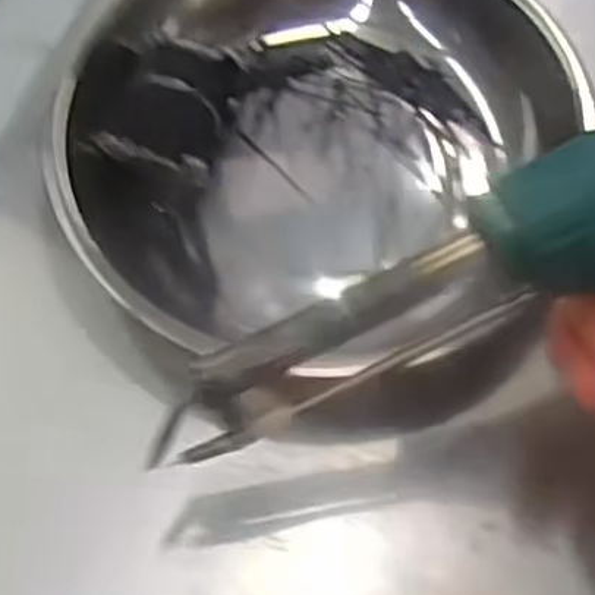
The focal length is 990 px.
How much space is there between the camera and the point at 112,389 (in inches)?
15.40

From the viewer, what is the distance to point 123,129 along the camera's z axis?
1.174 feet

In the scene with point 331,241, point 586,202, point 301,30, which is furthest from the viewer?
point 301,30

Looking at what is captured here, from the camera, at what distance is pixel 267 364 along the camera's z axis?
0.842 ft

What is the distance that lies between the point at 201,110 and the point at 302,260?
66 millimetres

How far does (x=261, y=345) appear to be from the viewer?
10.15 inches

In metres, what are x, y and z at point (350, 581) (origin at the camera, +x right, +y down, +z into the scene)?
(0.022, 0.116, 0.400)

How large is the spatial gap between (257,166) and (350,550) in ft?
0.523

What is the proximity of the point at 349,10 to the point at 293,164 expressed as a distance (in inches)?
2.73

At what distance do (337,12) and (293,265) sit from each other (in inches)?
4.28

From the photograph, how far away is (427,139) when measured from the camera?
38.4 cm

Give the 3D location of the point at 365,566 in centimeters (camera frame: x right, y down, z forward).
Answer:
(2.8, 11.0, 40.1)

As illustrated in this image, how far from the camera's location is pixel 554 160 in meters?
0.254

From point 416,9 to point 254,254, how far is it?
11.2 centimetres

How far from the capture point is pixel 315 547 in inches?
15.71

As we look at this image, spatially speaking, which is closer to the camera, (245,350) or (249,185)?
(245,350)

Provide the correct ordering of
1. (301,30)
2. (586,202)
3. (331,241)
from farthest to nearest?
(301,30)
(331,241)
(586,202)

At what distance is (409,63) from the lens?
0.401m

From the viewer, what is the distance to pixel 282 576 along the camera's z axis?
0.396 metres

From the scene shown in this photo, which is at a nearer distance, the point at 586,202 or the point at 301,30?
the point at 586,202

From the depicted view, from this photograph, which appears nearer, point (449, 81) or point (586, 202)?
point (586, 202)

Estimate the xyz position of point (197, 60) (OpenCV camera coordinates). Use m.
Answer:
(-0.037, -0.087, 0.365)

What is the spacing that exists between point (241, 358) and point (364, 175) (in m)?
0.139
